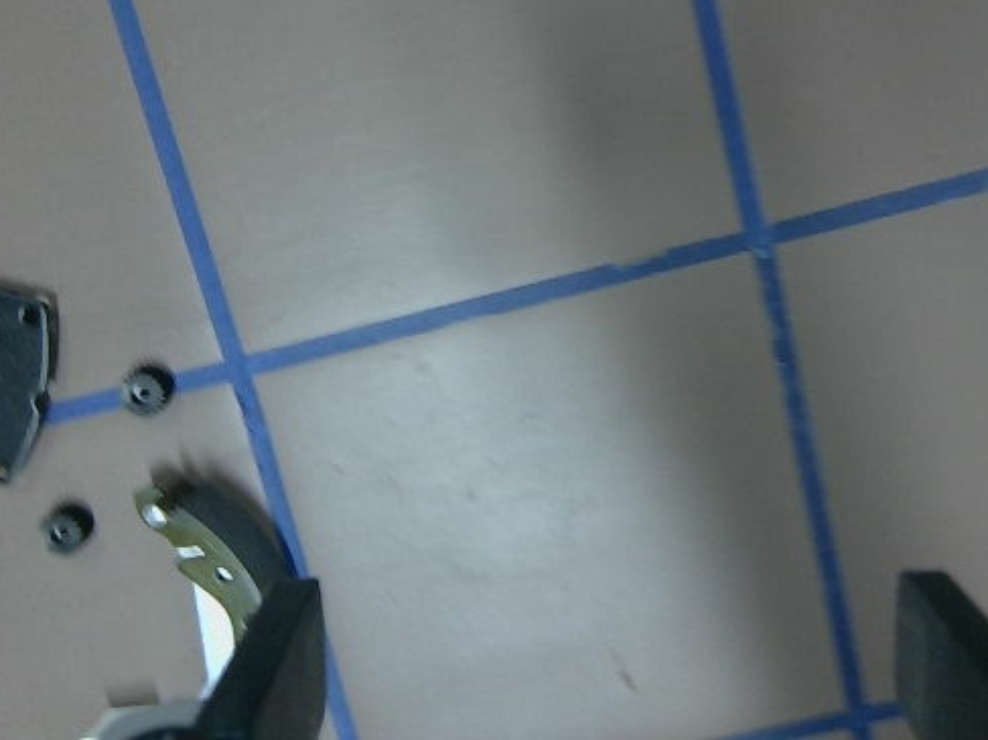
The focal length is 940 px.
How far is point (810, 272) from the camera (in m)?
0.413
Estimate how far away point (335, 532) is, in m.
0.438
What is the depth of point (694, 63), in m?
0.401
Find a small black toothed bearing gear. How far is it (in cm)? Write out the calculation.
Pixel: (149, 386)
Edge pixels: (127, 409), (167, 369)
Apparent span = √((167 − 127)² + (409 − 369)²) = 57 px
Real span ≈ 2.4 cm
Distance from the camera = focal length × real span ÷ apparent span = 940 × 2.4 ÷ 57 = 39.6 cm
